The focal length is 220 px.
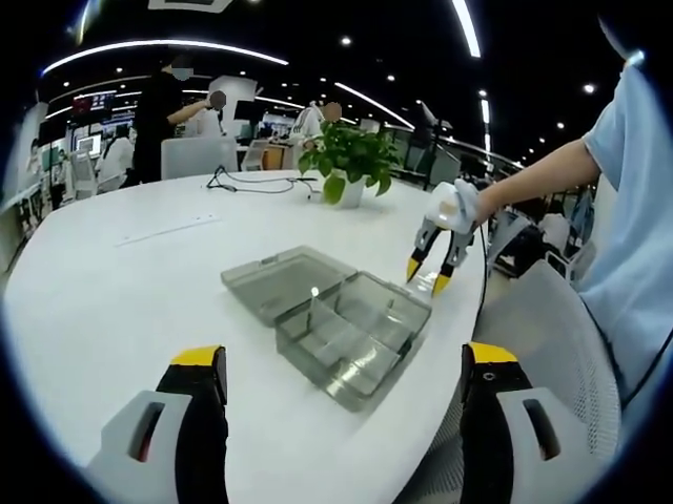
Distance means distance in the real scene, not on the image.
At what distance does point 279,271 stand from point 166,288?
6.96 inches

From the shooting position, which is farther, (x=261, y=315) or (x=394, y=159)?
(x=394, y=159)

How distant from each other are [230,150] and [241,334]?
45.08 inches

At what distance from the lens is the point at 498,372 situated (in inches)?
2.66

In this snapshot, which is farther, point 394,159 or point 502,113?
point 502,113

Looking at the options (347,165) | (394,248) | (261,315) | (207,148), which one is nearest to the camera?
(261,315)

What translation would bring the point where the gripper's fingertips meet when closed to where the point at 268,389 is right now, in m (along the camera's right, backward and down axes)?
(-0.073, -0.057, 0.073)

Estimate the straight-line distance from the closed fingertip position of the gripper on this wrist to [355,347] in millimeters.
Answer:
140

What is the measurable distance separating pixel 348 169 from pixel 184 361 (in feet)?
2.203

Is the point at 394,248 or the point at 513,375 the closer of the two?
the point at 513,375

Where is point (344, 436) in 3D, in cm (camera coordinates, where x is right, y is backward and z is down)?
(0.2, -14.4, 16.3)

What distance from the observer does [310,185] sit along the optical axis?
96.8cm

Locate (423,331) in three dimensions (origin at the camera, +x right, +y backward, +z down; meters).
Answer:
(0.116, -0.289, 0.116)

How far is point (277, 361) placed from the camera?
20.4cm

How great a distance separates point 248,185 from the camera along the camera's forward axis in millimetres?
810

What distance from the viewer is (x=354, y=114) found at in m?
4.659

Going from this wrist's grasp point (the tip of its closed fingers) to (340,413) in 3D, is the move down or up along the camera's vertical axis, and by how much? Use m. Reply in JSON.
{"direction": "down", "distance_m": 0.092}

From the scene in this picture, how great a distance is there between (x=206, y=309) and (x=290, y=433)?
0.600 feet

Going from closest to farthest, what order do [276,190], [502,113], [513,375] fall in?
1. [513,375]
2. [276,190]
3. [502,113]

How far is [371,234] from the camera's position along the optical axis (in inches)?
23.00

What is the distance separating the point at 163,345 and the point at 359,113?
5.656m

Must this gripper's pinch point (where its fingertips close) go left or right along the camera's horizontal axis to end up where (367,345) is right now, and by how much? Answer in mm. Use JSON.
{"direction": "right", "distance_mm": 27}

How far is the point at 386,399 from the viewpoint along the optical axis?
7.33 inches

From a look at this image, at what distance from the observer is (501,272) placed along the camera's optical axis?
238.7 centimetres

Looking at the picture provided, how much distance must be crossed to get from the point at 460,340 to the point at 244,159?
294.6 cm

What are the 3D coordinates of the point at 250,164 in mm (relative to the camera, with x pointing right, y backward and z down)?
(-1203, -2588, -1137)

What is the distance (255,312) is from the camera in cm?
22.1
